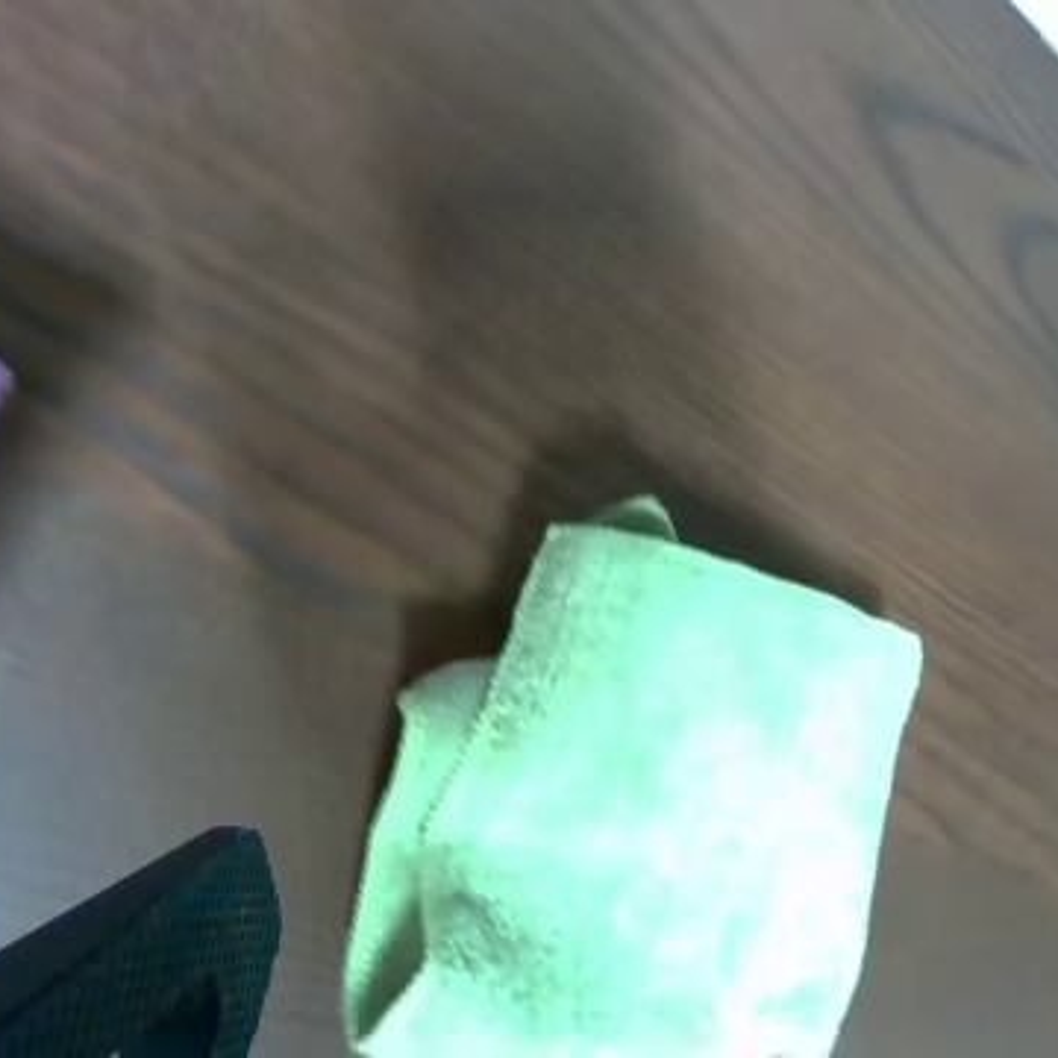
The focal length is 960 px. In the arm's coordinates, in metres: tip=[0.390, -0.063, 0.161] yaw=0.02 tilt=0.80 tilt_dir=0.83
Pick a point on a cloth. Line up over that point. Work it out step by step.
Cloth: at (615, 897)
Spot straight below the gripper: (267, 716)
Offset right in the picture ≈ 0.083 m
Offset up in the picture ≈ -0.050 m
Picture right, in the arm's axes = (cos(yaw), sin(yaw)) = (cos(0.02), sin(0.02)) = (1.000, 0.020)
Picture up, in the arm's axes = (-sin(yaw), cos(yaw)) = (-0.020, 1.000)
Move = offset right × picture right + offset up × picture up = 0.083 × (1.000, 0.020) + (-0.050) × (-0.020, 1.000) = (0.084, -0.048) m
Goal = tip + move = (0.390, -0.063) + (0.084, -0.048) = (0.474, -0.111) m
Distance to move = √(0.084² + (-0.048)²) = 0.097 m
Lined up before the move (within 0.02 m)? 0.097 ≥ 0.02, so no
